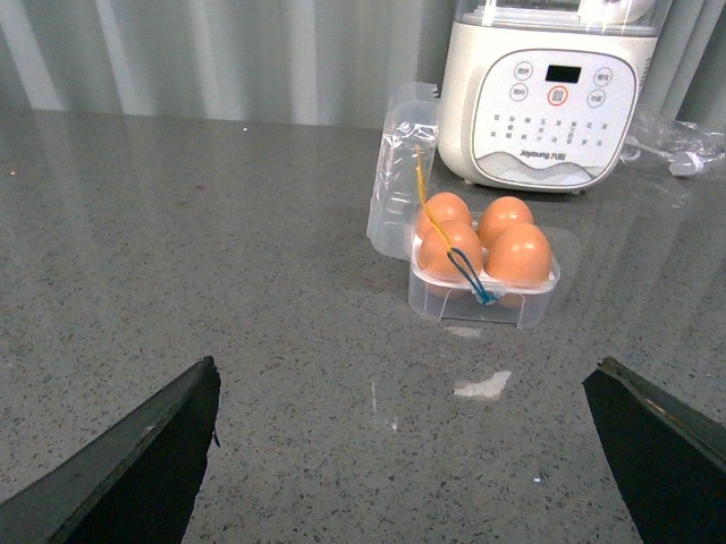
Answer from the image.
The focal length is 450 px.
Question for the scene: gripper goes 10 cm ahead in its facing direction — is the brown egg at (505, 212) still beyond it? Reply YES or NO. YES
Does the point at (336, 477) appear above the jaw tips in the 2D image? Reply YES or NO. NO
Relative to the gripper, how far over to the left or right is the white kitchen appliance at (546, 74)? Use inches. 6.6 in to the right
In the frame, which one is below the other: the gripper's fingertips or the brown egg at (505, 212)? the gripper's fingertips
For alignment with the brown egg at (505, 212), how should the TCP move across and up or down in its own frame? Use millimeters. 97 mm to the right; 54 mm down
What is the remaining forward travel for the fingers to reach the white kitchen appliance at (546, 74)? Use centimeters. roughly 39.2 cm
